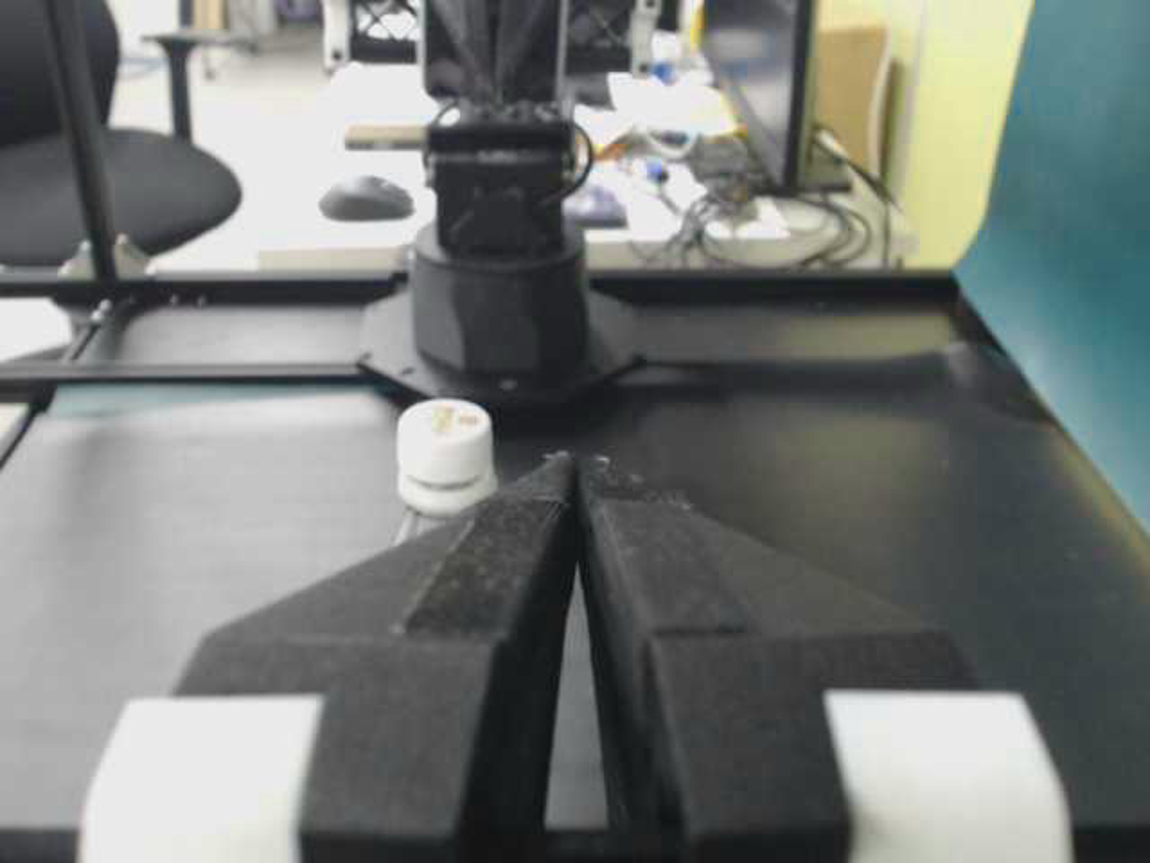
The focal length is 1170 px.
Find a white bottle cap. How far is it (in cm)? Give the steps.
Position in the image: (444, 448)
Edge pixels: (397, 461), (492, 455)
Size in pixels = √((492 − 397)² + (461 − 455)²) = 95 px
True size ≈ 3.3 cm
Depth = focal length × true size / size in pixels = 1170 × 3.3 / 95 = 40.6 cm
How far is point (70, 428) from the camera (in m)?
0.793
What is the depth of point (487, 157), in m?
0.715
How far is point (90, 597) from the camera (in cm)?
63.2
